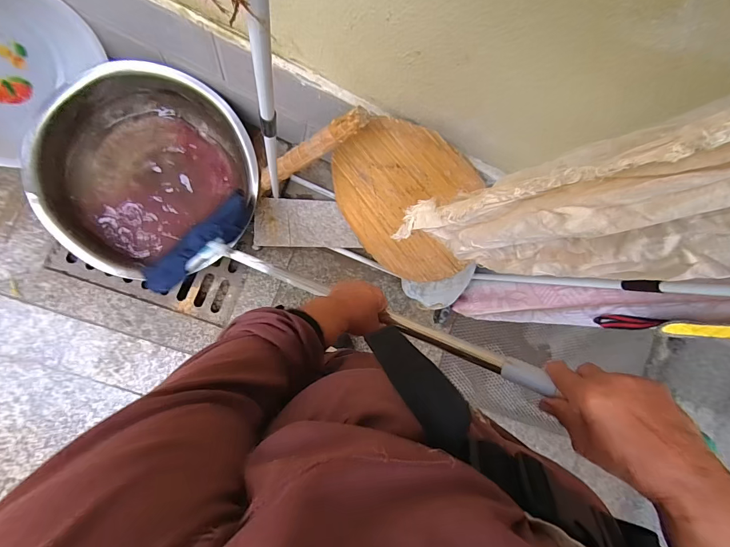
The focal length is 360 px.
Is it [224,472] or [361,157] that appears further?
[361,157]

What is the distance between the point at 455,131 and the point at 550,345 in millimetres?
972

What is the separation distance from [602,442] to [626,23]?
1.604 ft

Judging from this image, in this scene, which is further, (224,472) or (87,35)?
(87,35)

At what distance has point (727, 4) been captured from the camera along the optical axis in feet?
1.274

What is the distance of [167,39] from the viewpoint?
874mm

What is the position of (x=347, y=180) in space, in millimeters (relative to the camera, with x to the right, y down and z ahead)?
(-48, -263, 1019)

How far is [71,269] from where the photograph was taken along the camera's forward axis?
102.8cm

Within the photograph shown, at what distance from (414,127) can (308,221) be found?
0.478 meters

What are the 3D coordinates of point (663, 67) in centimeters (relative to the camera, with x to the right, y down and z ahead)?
(40.3, -27.9, 48.5)

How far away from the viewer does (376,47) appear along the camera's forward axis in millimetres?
640

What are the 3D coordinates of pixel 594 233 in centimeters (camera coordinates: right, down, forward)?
(18.9, -3.3, 29.7)

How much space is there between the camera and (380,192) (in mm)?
960

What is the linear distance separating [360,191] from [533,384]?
2.469ft

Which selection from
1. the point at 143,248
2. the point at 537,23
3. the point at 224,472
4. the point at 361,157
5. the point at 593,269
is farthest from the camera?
the point at 143,248

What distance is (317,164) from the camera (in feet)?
3.887

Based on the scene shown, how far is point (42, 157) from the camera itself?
92.5cm

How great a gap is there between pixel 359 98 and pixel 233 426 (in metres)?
0.776

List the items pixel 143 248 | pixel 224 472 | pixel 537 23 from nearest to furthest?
pixel 224 472
pixel 537 23
pixel 143 248

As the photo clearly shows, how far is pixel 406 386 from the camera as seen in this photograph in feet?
0.801

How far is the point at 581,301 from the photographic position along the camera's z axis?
78.9 centimetres

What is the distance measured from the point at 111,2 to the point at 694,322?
1337 millimetres
